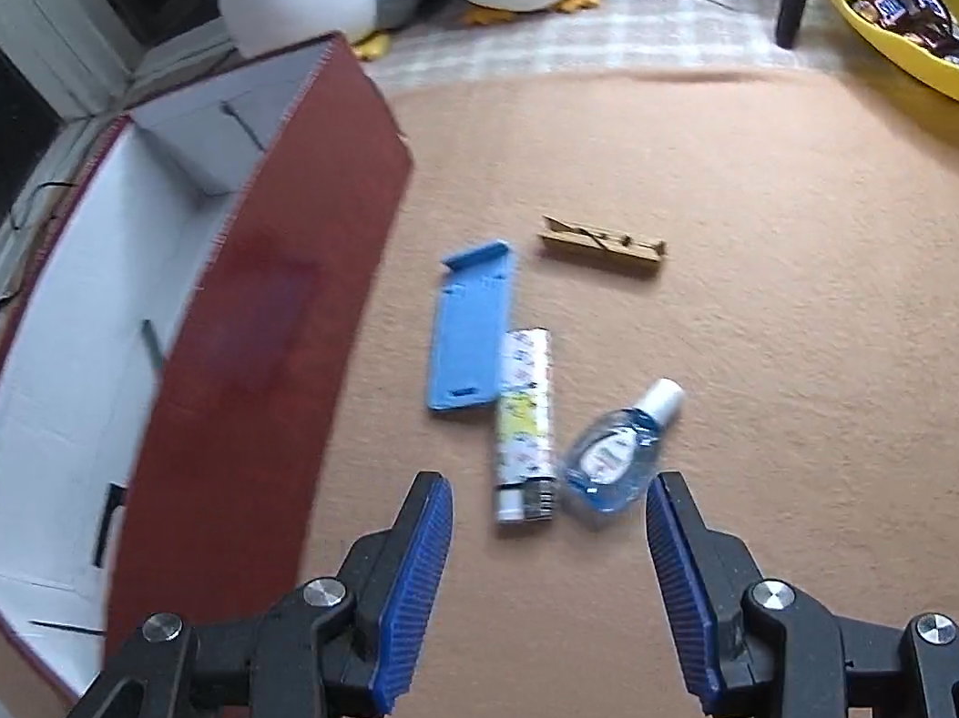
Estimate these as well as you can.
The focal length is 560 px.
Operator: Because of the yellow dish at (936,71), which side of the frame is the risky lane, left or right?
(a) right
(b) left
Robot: a
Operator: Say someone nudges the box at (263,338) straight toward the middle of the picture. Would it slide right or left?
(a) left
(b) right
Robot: b
